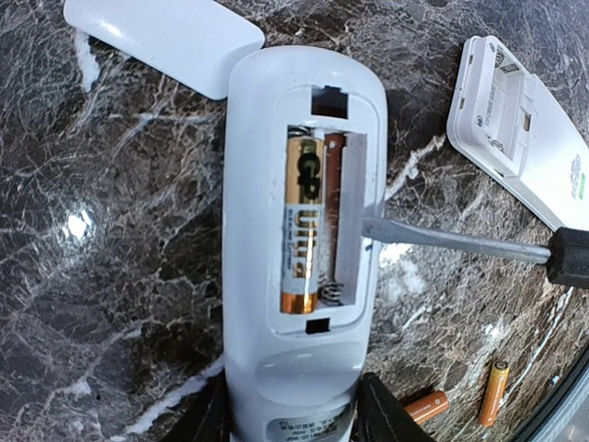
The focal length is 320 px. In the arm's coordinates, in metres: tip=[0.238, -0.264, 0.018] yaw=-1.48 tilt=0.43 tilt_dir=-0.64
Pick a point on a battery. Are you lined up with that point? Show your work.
Battery: pixel (304, 206)
Where the gripper would land: (294, 389)
Gap right in the picture ~ -0.001 m
Gap up in the picture ~ 0.059 m
Picture right, in the arm's axes = (cos(yaw), sin(yaw)) = (cos(-1.48), sin(-1.48)) = (0.091, -0.996)
Picture up, in the arm's axes = (-sin(yaw), cos(yaw)) = (0.996, 0.091)
Move = gap right * picture right + gap up * picture up = -0.001 * (0.091, -0.996) + 0.059 * (0.996, 0.091) = (0.059, 0.006) m
Goal = tip + move = (0.238, -0.264) + (0.059, 0.006) = (0.297, -0.258) m
Distance to move = sqrt(0.059**2 + 0.006**2) = 0.059 m
Lined up (within 0.02 m)? 0.059 >= 0.02, so no
